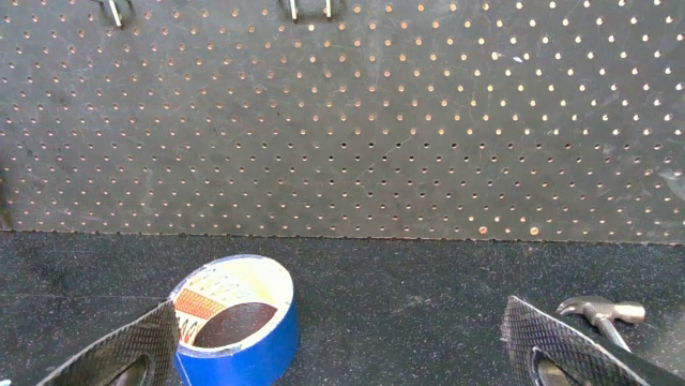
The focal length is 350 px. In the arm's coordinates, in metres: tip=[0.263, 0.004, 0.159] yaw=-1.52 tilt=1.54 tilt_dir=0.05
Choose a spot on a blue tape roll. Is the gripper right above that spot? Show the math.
Blue tape roll: pixel (248, 362)
Where the gripper would land: below the picture
Offset right in the picture ~ -0.062 m
Offset up in the picture ~ 0.065 m
Picture right, in the arm's axes = (cos(yaw), sin(yaw)) = (cos(-1.52), sin(-1.52)) = (0.051, -0.999)
Picture up, in the arm's axes = (-sin(yaw), cos(yaw)) = (0.999, 0.051)
Move = offset right * picture right + offset up * picture up = -0.062 * (0.051, -0.999) + 0.065 * (0.999, 0.051) = (0.062, 0.065) m
New position = tip + move = (0.263, 0.004) + (0.062, 0.065) = (0.325, 0.069) m
Distance to move = sqrt(0.062**2 + 0.065**2) = 0.090 m
Lined up (within 0.02 m)? 0.090 >= 0.02, so no
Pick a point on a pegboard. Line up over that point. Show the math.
Pegboard: pixel (431, 119)
Where the gripper would land: below the picture
Offset right in the picture ~ 0.077 m
Offset up in the picture ~ 0.233 m
Picture right, in the arm's axes = (cos(yaw), sin(yaw)) = (cos(-1.52), sin(-1.52)) = (0.051, -0.999)
Picture up, in the arm's axes = (-sin(yaw), cos(yaw)) = (0.999, 0.051)
Move = offset right * picture right + offset up * picture up = 0.077 * (0.051, -0.999) + 0.233 * (0.999, 0.051) = (0.237, -0.065) m
New position = tip + move = (0.263, 0.004) + (0.237, -0.065) = (0.500, -0.061) m
Distance to move = sqrt(0.237**2 + (-0.065)**2) = 0.246 m
Lined up already (within 0.02 m)? 0.246 >= 0.02, so no
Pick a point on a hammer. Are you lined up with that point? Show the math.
Hammer: pixel (593, 307)
Where the gripper would land: below the picture
Offset right in the picture ~ 0.188 m
Offset up in the picture ~ 0.121 m
Picture right, in the arm's axes = (cos(yaw), sin(yaw)) = (cos(-1.52), sin(-1.52)) = (0.051, -0.999)
Picture up, in the arm's axes = (-sin(yaw), cos(yaw)) = (0.999, 0.051)
Move = offset right * picture right + offset up * picture up = 0.188 * (0.051, -0.999) + 0.121 * (0.999, 0.051) = (0.130, -0.182) m
New position = tip + move = (0.263, 0.004) + (0.130, -0.182) = (0.393, -0.178) m
Distance to move = sqrt(0.130**2 + (-0.182)**2) = 0.224 m
Lined up (within 0.02 m)? 0.224 >= 0.02, so no
